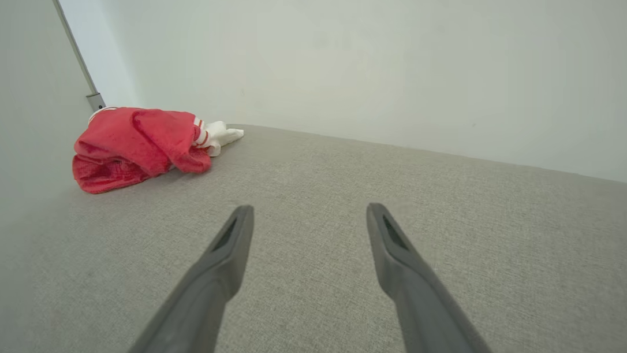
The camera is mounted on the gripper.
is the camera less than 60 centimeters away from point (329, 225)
yes

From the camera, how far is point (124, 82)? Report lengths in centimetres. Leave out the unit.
113.8

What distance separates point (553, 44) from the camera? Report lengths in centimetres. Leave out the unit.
44.2

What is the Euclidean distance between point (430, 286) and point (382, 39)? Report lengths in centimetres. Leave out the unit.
60.2

